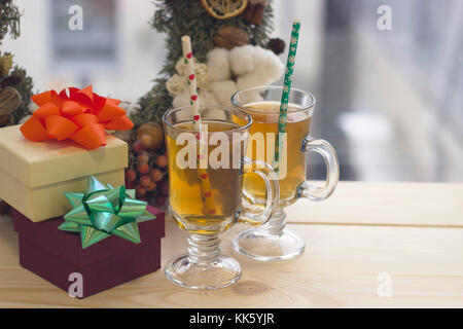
the glass tea mug at pixel (210, 190)_width:
4 inches
the dark red gift box at pixel (91, 259) observed depth:
33 inches
the glass tea mug at pixel (210, 190) long side:
6 inches
the orange ribbon bow at pixel (75, 117) long side:
4 inches
approx. length of the dark red gift box at pixel (91, 259):
5 inches
longest extent of the green ribbon bow at pixel (105, 213):
3 inches
